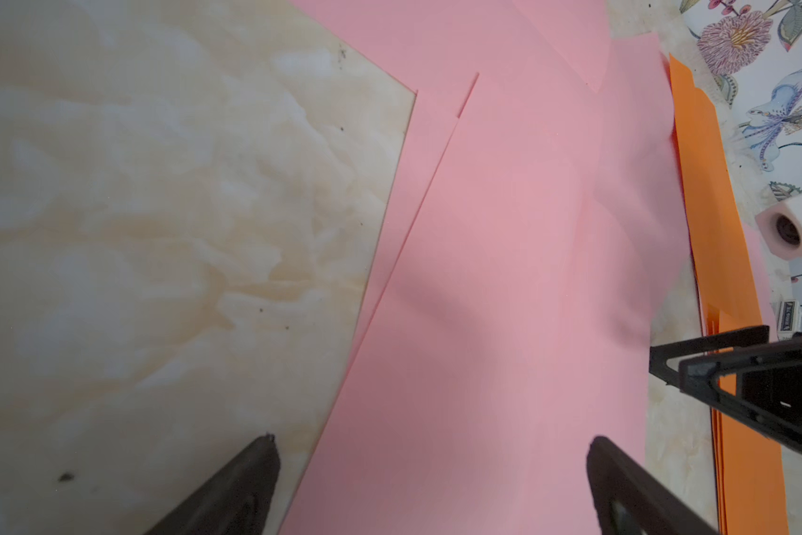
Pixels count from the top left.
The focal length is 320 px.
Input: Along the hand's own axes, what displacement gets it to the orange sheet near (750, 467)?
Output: 32.5 cm right, 22.2 cm down and 14.4 cm forward
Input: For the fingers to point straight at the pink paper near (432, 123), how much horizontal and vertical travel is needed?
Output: 0.0 cm left and 8.1 cm up
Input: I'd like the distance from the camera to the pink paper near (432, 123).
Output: 15.1 cm
